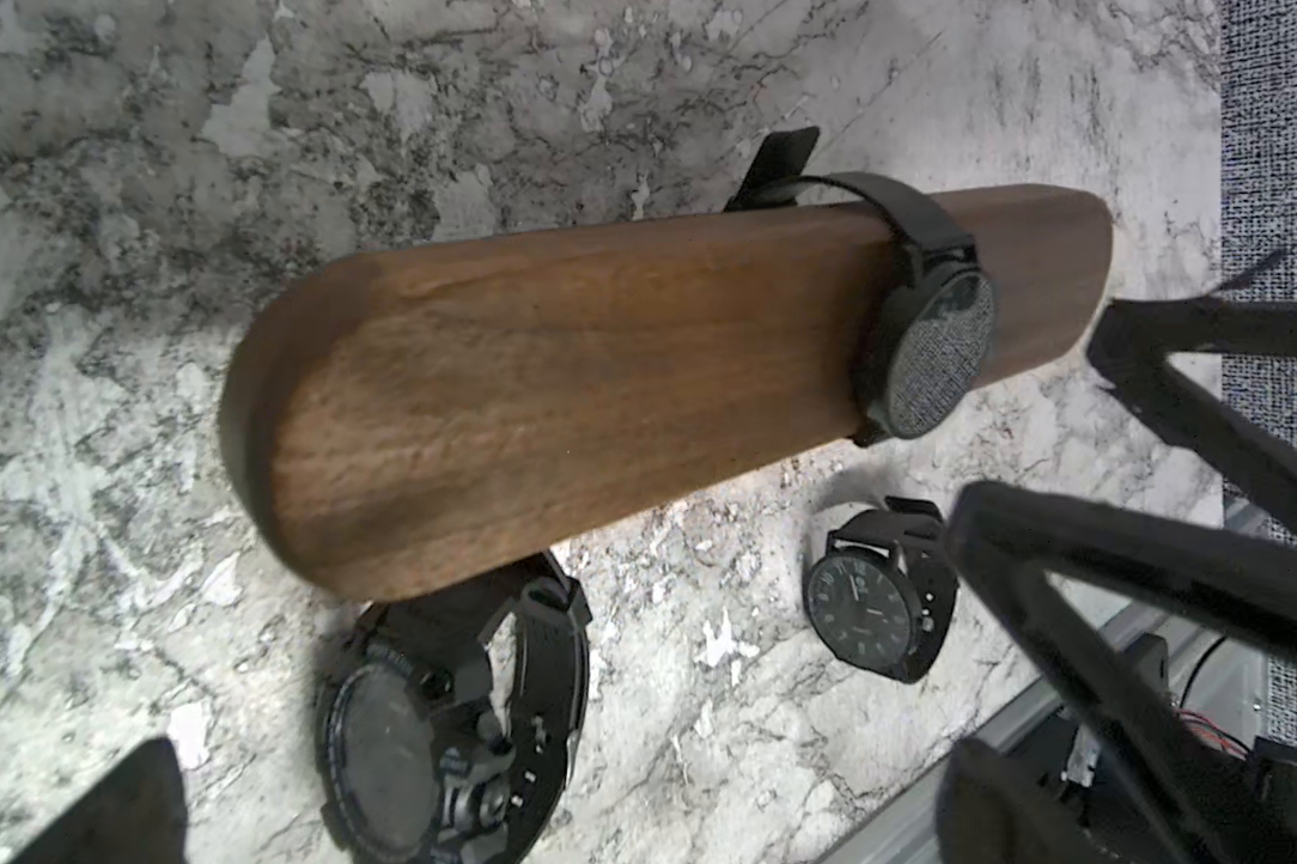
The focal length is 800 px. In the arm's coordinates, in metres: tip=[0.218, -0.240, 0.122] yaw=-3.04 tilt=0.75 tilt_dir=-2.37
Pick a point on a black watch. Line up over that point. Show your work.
Black watch: at (445, 795)
Where the gripper would land: (264, 545)
Gap right in the picture ~ 0.021 m
Gap up in the picture ~ -0.040 m
Picture right, in the arm's axes = (cos(yaw), sin(yaw)) = (cos(-3.04), sin(-3.04)) = (-0.995, -0.101)
Picture up, in the arm's axes = (-sin(yaw), cos(yaw)) = (0.101, -0.995)
Move = gap right * picture right + gap up * picture up = 0.021 * (-0.995, -0.101) + (-0.040) * (0.101, -0.995) = (-0.025, 0.038) m
Target = tip + move = (0.218, -0.240) + (-0.025, 0.038) = (0.193, -0.202) m
Length of the move = sqrt((-0.025)**2 + 0.038**2) = 0.045 m
Already lined up (within 0.02 m)? 0.045 >= 0.02, so no
